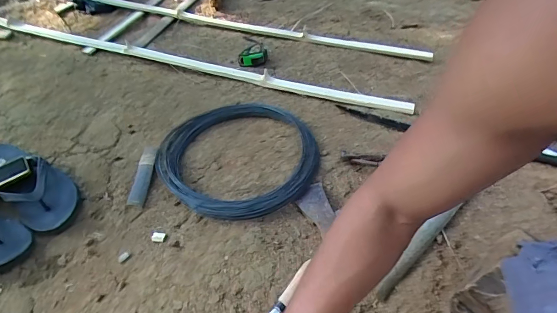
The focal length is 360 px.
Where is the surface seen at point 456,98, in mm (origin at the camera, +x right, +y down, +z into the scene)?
(121, -40, 245)

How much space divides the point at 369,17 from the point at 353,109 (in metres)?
0.523

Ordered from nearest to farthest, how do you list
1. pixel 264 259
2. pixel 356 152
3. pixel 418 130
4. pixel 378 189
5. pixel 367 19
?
pixel 418 130, pixel 378 189, pixel 264 259, pixel 356 152, pixel 367 19

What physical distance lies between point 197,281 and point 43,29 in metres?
1.126

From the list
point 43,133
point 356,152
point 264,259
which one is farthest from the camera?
point 43,133

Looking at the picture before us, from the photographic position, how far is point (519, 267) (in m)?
0.383

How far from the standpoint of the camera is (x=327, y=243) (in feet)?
1.310

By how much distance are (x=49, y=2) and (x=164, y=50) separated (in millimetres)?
690

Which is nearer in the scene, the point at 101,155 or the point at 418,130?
the point at 418,130

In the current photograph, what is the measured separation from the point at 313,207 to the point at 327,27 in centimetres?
73.1

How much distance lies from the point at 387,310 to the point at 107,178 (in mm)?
606

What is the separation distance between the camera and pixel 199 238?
2.117ft

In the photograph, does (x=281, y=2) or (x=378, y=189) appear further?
(x=281, y=2)

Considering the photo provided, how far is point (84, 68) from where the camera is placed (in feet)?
3.574

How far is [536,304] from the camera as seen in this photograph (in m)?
0.310

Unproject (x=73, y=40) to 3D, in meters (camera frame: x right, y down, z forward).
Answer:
(-0.662, -0.375, 1.158)

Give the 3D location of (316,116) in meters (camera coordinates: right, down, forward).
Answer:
(0.091, -0.095, 0.857)

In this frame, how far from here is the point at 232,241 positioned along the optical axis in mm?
620

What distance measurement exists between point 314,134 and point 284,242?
27.8 cm

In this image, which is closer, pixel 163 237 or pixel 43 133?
pixel 163 237

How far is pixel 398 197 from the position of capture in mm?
344

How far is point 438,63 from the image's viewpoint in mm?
1018

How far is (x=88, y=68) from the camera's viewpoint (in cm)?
109.0
